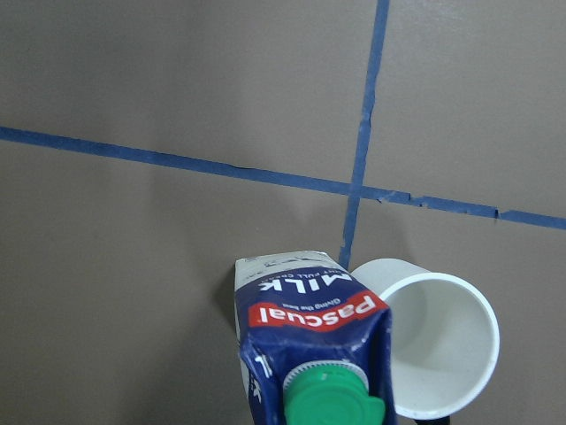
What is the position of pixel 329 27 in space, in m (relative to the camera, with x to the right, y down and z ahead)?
(0.037, -0.151, 0.330)

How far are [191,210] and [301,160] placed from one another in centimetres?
9.6

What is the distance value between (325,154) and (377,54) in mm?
92

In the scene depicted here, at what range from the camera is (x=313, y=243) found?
33.8cm

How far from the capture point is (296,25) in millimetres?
327

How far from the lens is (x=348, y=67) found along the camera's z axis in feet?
1.094

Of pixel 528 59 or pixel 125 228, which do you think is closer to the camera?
pixel 125 228

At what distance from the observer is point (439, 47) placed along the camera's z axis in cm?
34.1

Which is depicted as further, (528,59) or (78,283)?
(528,59)

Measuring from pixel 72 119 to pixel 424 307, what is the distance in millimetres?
316

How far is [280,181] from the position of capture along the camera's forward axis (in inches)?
13.09

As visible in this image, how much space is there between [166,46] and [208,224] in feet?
0.463

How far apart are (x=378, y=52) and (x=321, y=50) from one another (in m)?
0.048

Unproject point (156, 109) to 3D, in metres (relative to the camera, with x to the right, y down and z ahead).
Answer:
(-0.099, -0.082, 0.319)

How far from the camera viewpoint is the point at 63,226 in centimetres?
31.6

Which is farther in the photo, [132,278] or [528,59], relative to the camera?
[528,59]

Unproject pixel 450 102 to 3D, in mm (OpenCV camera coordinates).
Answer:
(140, -94, 345)

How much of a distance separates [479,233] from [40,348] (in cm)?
37.1

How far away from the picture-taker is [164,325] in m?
0.329

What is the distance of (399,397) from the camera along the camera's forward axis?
0.281 metres

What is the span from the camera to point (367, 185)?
34.1 centimetres
